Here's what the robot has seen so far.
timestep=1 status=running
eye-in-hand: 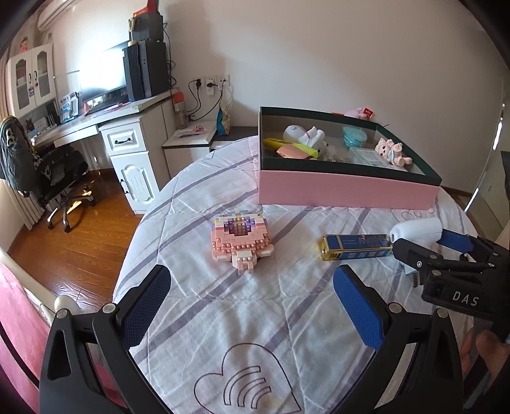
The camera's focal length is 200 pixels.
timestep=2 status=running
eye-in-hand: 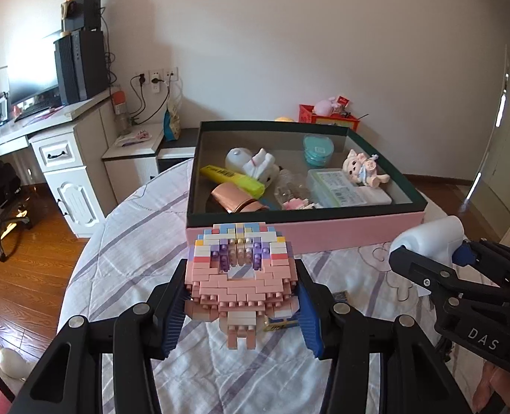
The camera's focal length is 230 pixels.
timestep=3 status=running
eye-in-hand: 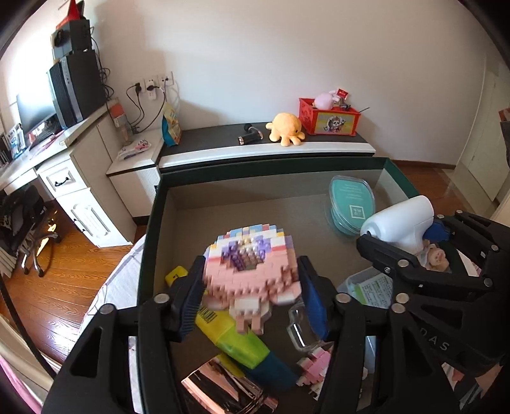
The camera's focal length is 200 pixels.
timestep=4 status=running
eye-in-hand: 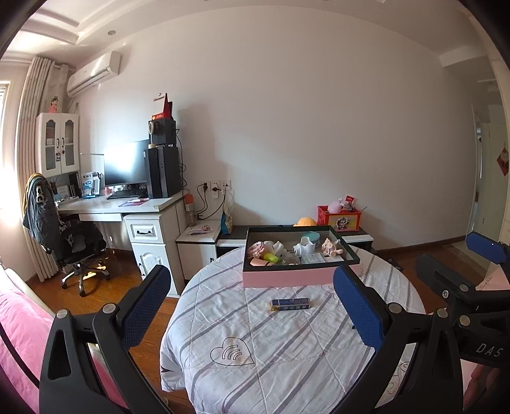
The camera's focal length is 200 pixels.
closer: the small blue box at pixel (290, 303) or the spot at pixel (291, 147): the small blue box at pixel (290, 303)
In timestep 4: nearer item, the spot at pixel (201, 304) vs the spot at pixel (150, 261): the spot at pixel (201, 304)
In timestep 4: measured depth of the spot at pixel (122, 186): 1.610 meters
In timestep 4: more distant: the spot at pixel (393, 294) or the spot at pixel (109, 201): the spot at pixel (109, 201)
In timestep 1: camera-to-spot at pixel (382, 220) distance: 0.206 meters
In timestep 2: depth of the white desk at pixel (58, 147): 0.701 meters
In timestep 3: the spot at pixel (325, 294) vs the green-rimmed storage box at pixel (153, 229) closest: the spot at pixel (325, 294)
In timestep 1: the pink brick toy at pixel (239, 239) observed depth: 0.158 meters
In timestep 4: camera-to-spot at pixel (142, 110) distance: 1.472 meters
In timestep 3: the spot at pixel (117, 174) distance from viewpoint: 0.809 meters
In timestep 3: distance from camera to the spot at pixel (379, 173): 0.224 meters
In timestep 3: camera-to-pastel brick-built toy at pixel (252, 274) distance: 0.096 meters
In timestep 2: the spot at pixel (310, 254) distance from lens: 0.235 meters
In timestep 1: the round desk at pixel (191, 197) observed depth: 0.229 meters
